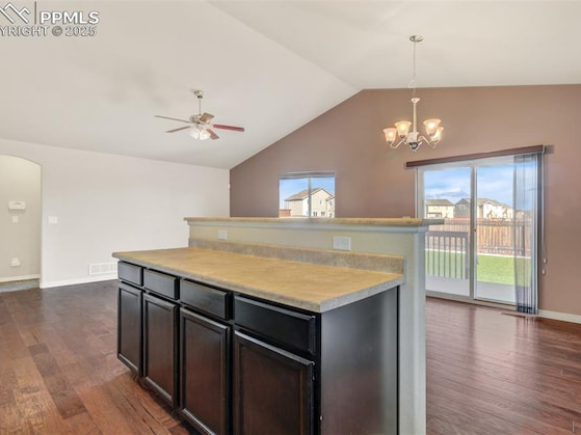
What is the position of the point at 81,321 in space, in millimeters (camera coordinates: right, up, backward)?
(-2410, -1201, -3580)

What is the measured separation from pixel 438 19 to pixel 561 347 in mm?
3257

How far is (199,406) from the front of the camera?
165 cm

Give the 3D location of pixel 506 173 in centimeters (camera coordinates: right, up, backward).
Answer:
(295, 60, -400)

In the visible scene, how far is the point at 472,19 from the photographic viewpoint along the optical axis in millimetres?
2519

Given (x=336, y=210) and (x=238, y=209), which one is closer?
(x=336, y=210)

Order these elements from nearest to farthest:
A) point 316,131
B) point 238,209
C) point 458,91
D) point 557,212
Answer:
point 557,212
point 458,91
point 316,131
point 238,209

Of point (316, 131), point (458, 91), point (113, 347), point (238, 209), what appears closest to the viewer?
point (113, 347)

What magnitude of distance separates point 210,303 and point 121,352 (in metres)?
1.40

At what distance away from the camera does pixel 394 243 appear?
1563 mm

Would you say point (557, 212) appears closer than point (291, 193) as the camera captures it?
Yes

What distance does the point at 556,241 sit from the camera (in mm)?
3594

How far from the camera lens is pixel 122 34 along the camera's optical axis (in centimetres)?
331

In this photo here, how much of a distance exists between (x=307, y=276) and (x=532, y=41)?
3.06 m

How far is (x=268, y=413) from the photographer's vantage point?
1.27 metres

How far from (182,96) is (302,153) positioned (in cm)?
271

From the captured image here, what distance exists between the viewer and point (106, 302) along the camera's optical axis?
4343mm

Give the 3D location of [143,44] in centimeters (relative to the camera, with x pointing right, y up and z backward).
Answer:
(-165, 197, -348)

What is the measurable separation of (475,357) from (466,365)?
22 cm

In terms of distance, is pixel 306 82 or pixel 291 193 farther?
pixel 291 193

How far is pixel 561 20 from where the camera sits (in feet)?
7.44

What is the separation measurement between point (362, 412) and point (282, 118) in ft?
17.8

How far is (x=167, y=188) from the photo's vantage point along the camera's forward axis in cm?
675
